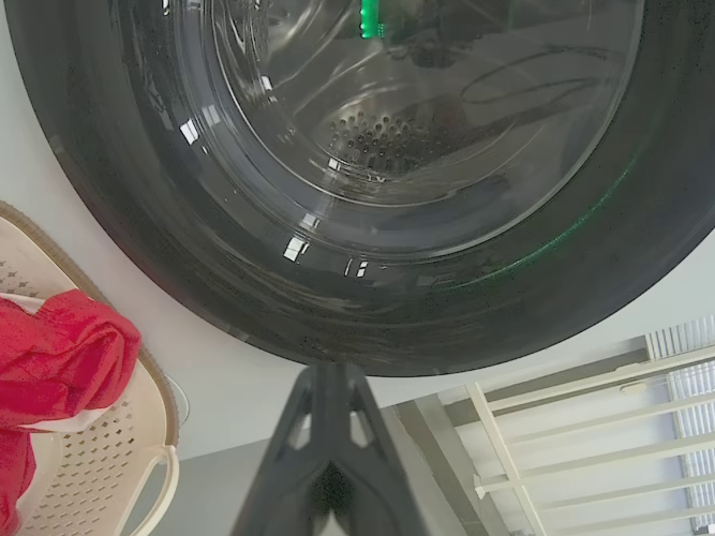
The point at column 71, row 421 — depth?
~42.7 centimeters.
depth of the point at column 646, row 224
~35.5 centimeters.
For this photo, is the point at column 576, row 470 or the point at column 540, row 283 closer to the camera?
The point at column 540, row 283.
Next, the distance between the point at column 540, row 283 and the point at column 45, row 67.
~37.1 centimeters.
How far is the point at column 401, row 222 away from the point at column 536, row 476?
~155.0 centimeters.
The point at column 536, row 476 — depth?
~168.8 centimeters.
